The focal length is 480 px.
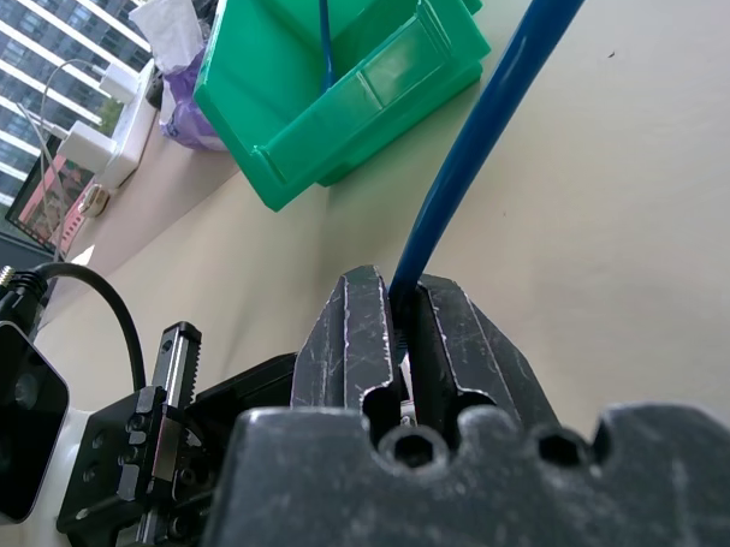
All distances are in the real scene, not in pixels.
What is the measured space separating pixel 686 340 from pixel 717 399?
0.01 m

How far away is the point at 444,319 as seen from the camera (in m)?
0.08

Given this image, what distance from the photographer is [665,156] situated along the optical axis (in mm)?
133

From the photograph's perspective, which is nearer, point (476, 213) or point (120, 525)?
point (120, 525)

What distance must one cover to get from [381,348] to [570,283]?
0.09 metres

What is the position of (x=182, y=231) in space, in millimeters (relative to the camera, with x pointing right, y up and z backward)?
(-147, 34, -379)

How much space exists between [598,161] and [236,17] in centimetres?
21.3

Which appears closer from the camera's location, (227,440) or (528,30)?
(528,30)

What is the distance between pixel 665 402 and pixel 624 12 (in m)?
0.13

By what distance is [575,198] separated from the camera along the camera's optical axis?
5.83 inches

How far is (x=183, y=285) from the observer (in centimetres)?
33.3

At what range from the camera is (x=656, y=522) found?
0.04m

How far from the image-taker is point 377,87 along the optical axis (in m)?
0.20

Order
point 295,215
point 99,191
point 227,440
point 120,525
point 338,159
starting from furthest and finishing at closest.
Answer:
1. point 99,191
2. point 295,215
3. point 338,159
4. point 227,440
5. point 120,525

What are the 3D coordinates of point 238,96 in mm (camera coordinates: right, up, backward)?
(-64, 89, -237)

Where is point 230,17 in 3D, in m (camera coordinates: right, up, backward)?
(-0.074, 0.140, -0.256)

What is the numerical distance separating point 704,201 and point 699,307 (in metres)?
0.03

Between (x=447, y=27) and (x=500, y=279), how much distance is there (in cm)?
9.9

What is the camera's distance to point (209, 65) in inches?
8.98

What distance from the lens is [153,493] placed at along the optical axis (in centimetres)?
13.7

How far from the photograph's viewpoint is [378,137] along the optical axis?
227mm

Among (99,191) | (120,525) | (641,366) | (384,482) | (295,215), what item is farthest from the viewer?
(99,191)

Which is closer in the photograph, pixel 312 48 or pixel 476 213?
pixel 476 213
